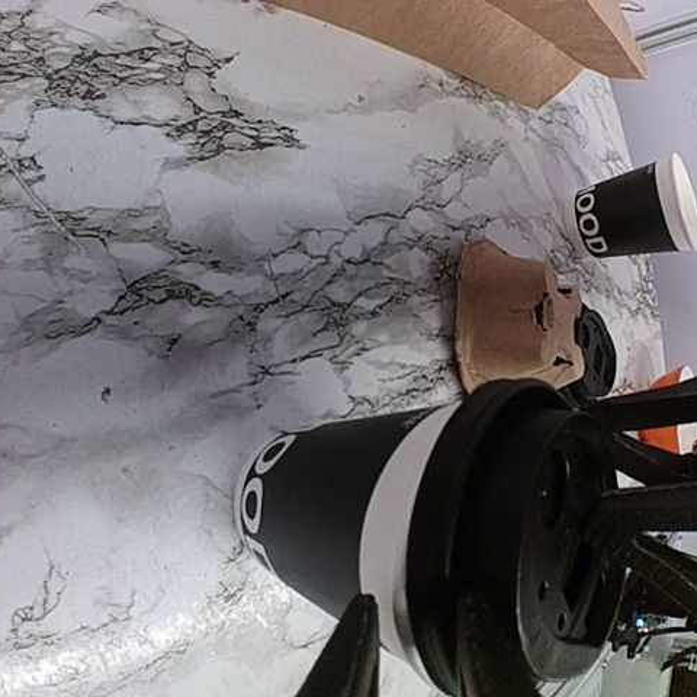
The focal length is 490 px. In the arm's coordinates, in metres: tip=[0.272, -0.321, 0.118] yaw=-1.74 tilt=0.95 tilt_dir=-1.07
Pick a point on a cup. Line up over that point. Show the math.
Cup: at (641, 211)
Spot straight below the gripper: (417, 613)
Error right in the image ≈ 0.306 m
Error up in the image ≈ 0.195 m
Image right, in the arm's axes = (cos(yaw), sin(yaw)) = (cos(-1.74), sin(-1.74)) = (-0.168, -0.986)
Image up, in the arm's axes = (-sin(yaw), cos(yaw)) = (0.986, -0.168)
Move = error right * image right + error up * image up = 0.306 * (-0.168, -0.986) + 0.195 * (0.986, -0.168) = (0.141, -0.334) m
New position = tip + move = (0.272, -0.321) + (0.141, -0.334) = (0.413, -0.655) m
Length of the move = sqrt(0.141^2 + (-0.334)^2) = 0.363 m
Lined up before moving (within 0.02 m)? 0.363 >= 0.02, so no
